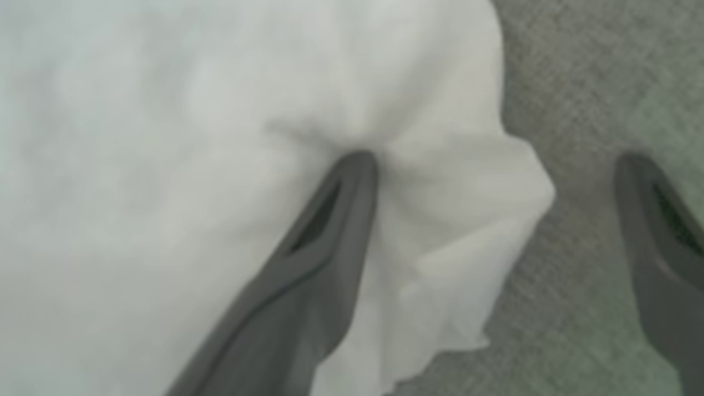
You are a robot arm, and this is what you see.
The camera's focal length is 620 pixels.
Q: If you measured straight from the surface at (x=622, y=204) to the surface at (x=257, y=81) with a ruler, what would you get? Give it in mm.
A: 56 millimeters
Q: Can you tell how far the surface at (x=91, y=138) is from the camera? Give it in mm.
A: 98 millimeters
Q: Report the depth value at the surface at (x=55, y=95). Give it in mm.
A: 96 millimeters
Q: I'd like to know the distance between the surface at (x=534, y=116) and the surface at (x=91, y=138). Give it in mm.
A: 65 millimeters
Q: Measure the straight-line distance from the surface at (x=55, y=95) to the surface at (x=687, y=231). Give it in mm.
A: 92 millimeters
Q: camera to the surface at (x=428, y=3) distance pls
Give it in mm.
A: 80 millimeters
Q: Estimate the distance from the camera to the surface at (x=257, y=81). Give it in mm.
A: 91 millimeters
